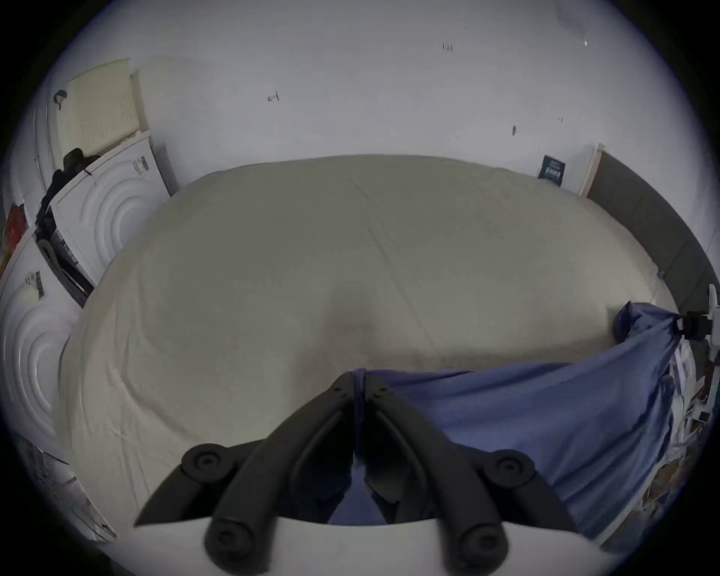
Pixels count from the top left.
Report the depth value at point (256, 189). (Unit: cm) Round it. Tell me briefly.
Looking through the camera, point (256, 189) is about 49cm away.

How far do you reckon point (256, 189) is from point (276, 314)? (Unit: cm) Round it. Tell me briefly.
The distance of point (256, 189) from point (276, 314) is about 44cm.

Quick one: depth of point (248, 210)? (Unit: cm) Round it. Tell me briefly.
Point (248, 210) lies at roughly 41cm from the camera.

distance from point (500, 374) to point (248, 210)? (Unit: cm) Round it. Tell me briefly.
Measured in 3D, the distance from point (500, 374) to point (248, 210) is 52cm.

